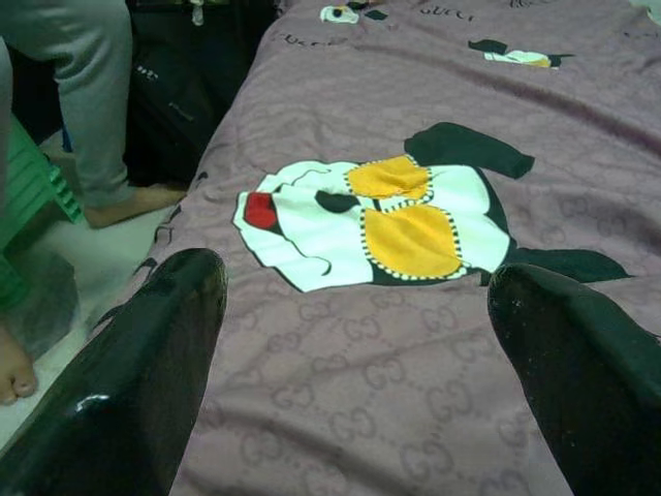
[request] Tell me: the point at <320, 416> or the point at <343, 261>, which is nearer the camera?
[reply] The point at <320, 416>.
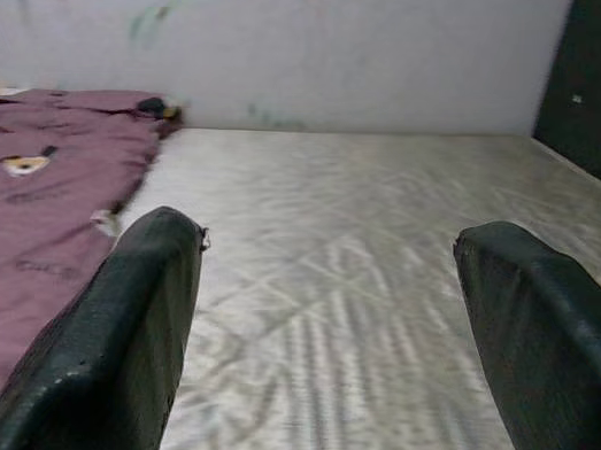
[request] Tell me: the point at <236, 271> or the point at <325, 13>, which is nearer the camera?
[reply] The point at <236, 271>.
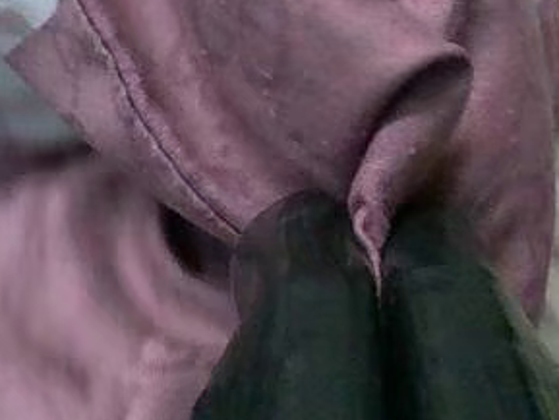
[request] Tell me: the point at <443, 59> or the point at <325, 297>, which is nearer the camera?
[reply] The point at <325, 297>.
